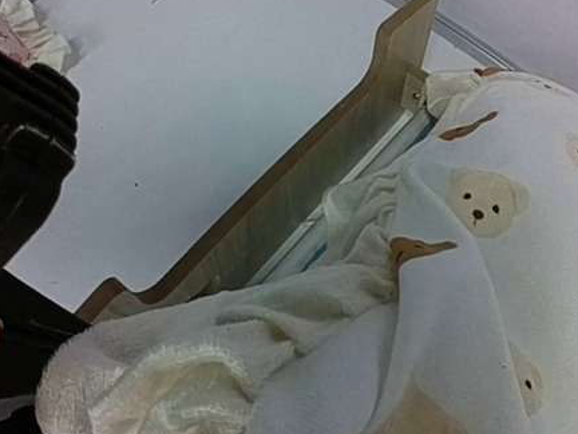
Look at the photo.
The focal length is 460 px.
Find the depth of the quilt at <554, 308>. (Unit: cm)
16.0 cm
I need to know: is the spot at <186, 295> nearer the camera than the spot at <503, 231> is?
no
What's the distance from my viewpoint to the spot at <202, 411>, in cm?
9.6 cm
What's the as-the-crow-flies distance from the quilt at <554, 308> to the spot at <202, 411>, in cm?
14.2 cm
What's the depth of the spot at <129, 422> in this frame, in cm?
10.5 cm
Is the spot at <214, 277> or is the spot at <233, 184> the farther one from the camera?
the spot at <233, 184>
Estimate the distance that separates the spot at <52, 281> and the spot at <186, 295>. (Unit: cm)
16.4 cm
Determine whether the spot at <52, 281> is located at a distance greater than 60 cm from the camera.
no
